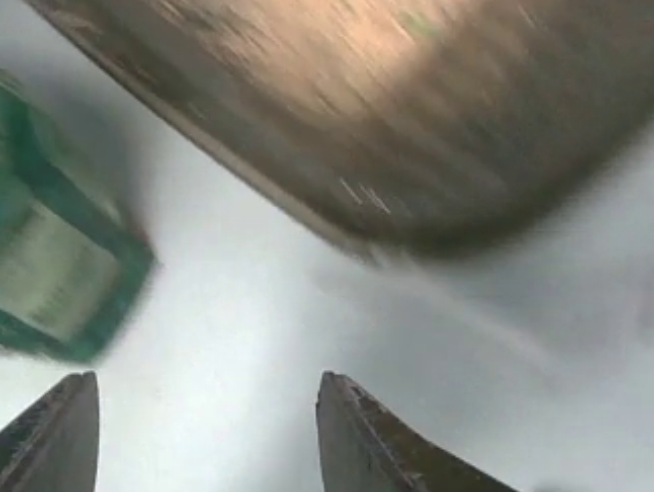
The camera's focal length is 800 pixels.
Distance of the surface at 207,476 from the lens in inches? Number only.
13.7
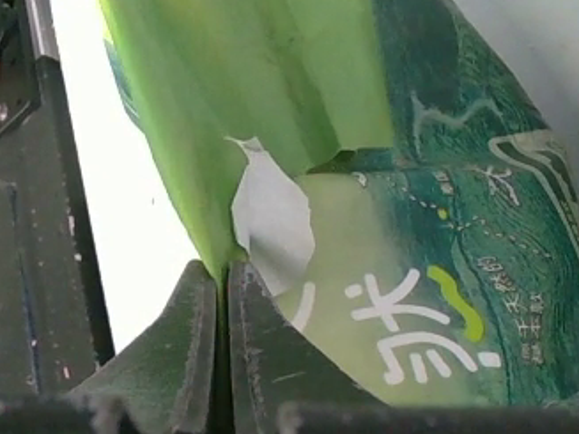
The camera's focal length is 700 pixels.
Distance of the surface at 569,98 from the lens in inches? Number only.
11.5
